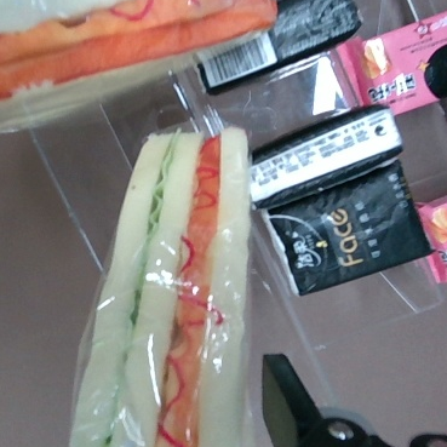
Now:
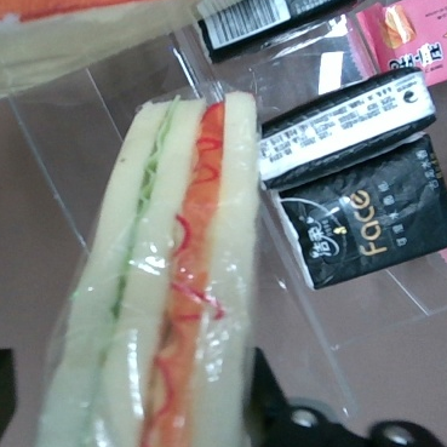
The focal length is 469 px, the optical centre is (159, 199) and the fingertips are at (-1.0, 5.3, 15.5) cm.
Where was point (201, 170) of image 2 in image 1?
[201, 196]
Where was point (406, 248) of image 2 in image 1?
[379, 260]
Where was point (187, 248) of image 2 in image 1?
[191, 265]
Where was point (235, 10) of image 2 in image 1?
[229, 54]
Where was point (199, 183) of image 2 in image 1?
[200, 208]
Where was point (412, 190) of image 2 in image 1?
[384, 209]
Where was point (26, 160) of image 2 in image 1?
[38, 176]
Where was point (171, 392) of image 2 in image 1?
[182, 384]
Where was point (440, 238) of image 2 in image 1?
[409, 251]
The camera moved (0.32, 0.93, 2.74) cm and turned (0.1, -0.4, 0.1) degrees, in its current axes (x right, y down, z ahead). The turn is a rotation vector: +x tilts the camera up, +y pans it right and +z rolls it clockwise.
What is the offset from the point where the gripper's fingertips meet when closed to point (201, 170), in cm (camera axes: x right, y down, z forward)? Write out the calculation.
In image 1: (201, 196)
Lens distortion: small
Without the rotation = (201, 196) rotated by (-0.1, 0.4, -0.1) degrees = (204, 197)
Parallax in y = 197 - 170 = 27 px
Pixels from centre = 197 - 199 = -2 px
Depth = (focal length * move down - pixels from centre * move ahead) / parallax = (469 * 0.93 - (-2) * 2.74) / 27 = (436.17 - (-5.48)) / 27 = 441.65 / 27 = 16.4 cm
Right of the camera = (x - centre x) * depth / focal length = (201 - 159) * 16.4 / 469 = 1.5 cm
Down from the camera = (y - centre y) * depth / focal length = (170 - 199) * 16.4 / 469 = -1.0 cm
From the fingertips = (right, down, depth) - fingertips = (1.5, -1.0, 16.4) - (-1.0, 5.3, 15.5) = (2.5, -6.3, 0.9) cm
Is that point where the fingertips would close? no
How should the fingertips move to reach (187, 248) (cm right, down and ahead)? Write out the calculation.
In image 1: (191, 265)
Lens distortion: small
Without the rotation = (191, 265) rotated by (-0.1, 0.4, -0.1) degrees = (194, 266)
Parallax in y = 266 - 248 = 18 px
Pixels from centre = 266 - 199 = 67 px
Depth = (focal length * move down - pixels from centre * move ahead) / parallax = (469 * 0.93 - 67 * 2.74) / 18 = (436.17 - 183.58) / 18 = 252.59 / 18 = 14.0 cm
Right of the camera = (x - centre x) * depth / focal length = (187 - 159) * 14.0 / 469 = 0.8 cm
Down from the camera = (y - centre y) * depth / focal length = (248 - 199) * 14.0 / 469 = 1.5 cm
From the fingertips = (right, down, depth) - fingertips = (0.8, 1.5, 14.0) - (-1.0, 5.3, 15.5) = (1.8, -3.8, -1.5) cm
Is that point where the fingertips would close? no
